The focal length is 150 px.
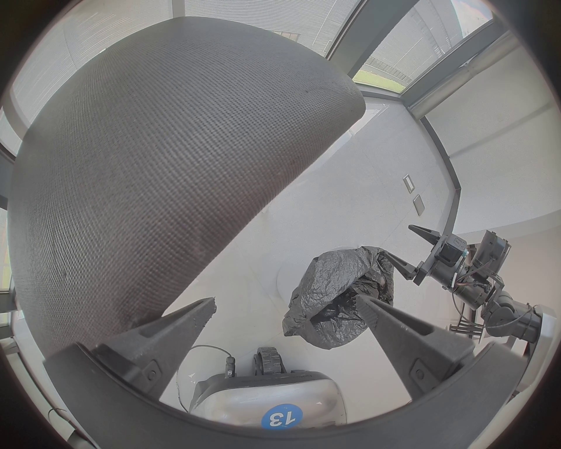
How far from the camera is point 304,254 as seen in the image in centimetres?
54.0

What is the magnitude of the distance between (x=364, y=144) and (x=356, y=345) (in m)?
1.062

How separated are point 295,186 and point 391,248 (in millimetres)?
598

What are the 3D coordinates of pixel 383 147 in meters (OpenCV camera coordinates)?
(0.668, -0.508, 0.810)

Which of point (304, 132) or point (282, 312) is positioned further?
point (282, 312)

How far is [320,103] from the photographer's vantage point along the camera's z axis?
0.090 metres

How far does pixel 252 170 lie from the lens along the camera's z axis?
0.071 metres

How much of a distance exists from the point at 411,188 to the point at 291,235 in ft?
3.167

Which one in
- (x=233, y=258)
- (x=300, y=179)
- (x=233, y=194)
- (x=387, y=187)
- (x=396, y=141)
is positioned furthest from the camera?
(x=396, y=141)

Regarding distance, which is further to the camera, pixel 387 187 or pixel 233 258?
pixel 387 187

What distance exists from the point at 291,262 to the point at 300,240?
86 mm

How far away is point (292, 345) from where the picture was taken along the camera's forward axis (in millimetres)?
471

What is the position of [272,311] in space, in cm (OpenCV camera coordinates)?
(-3.0, 29.4, 47.5)

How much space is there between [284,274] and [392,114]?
1.643 meters

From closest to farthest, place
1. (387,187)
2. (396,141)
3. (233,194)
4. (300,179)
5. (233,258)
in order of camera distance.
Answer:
(233,194)
(233,258)
(300,179)
(387,187)
(396,141)

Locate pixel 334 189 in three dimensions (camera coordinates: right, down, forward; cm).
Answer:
(23.2, -15.3, 62.7)

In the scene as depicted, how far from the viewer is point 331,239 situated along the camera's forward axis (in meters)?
0.581

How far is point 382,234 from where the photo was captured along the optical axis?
671 mm

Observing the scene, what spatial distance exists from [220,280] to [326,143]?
477 millimetres

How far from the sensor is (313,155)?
96 millimetres

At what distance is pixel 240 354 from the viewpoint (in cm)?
41.5

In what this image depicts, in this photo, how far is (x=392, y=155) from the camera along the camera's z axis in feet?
2.719
